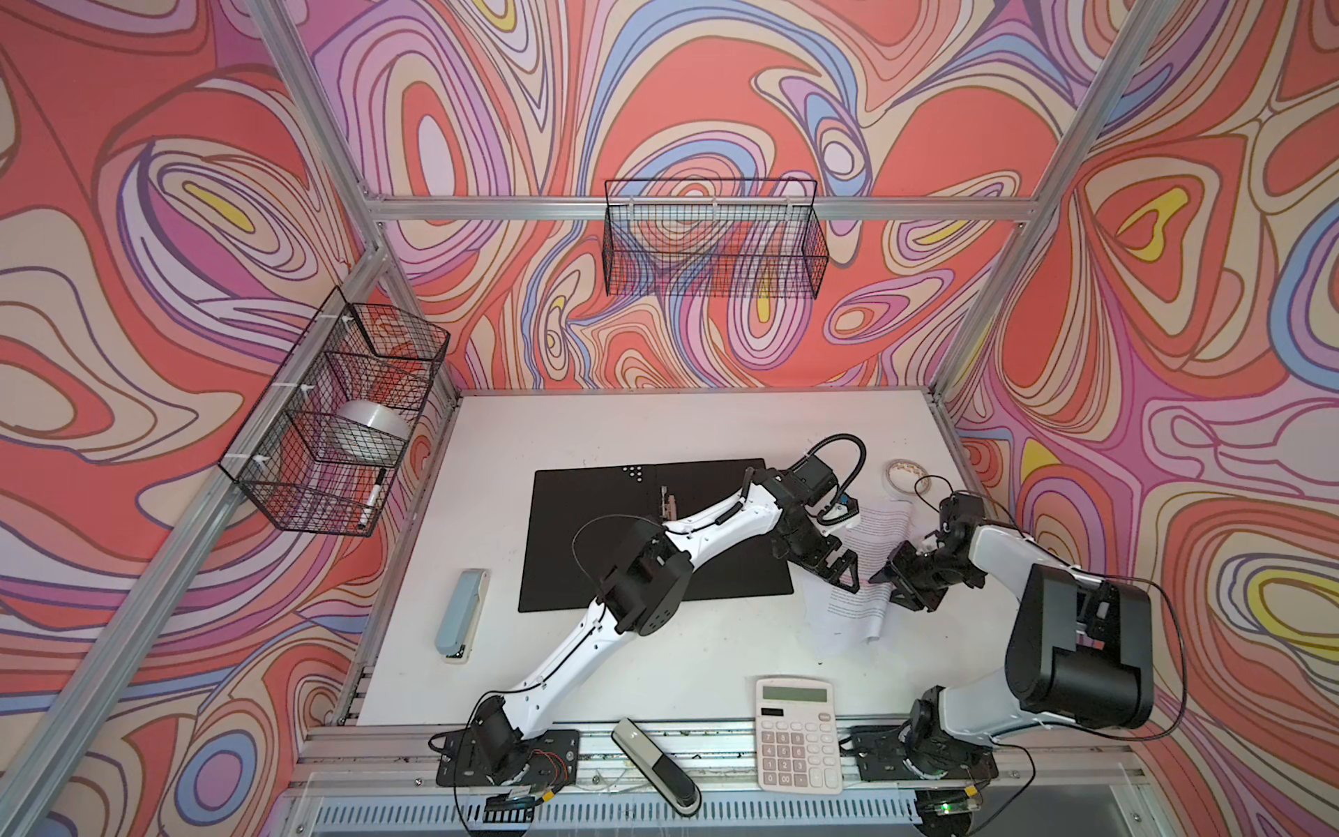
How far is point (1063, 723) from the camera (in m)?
0.480
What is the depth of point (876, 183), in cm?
92.5
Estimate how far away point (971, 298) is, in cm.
110.2
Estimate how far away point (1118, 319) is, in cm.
77.1
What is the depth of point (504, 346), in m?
1.177
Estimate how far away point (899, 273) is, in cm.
106.6
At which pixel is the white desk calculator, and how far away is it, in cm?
(798, 747), 73.9 cm
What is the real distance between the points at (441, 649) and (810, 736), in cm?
57.7
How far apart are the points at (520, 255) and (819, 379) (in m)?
0.749
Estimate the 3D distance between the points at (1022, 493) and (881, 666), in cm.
45.6
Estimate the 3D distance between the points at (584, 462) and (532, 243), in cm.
45.2
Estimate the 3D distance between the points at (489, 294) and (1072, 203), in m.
1.095
